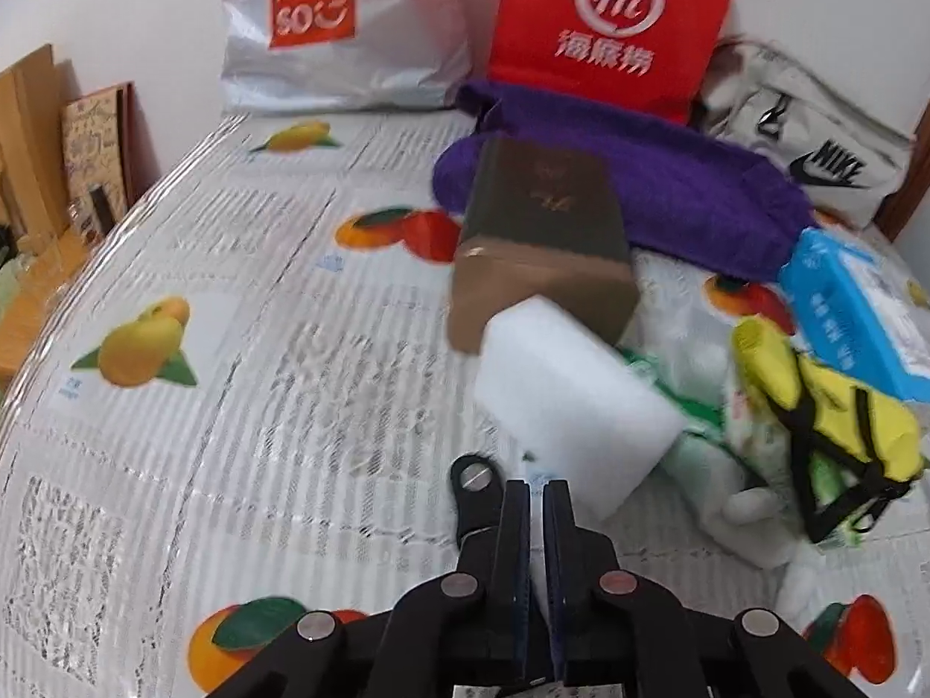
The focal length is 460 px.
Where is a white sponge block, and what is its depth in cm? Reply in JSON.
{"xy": [549, 382], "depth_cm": 16.3}
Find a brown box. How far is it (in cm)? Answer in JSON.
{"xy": [541, 228], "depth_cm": 19.2}
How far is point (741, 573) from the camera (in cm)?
17.9
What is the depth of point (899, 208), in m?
0.595
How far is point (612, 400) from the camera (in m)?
0.156
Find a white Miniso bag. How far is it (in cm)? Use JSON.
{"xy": [343, 9], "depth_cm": 26.0}
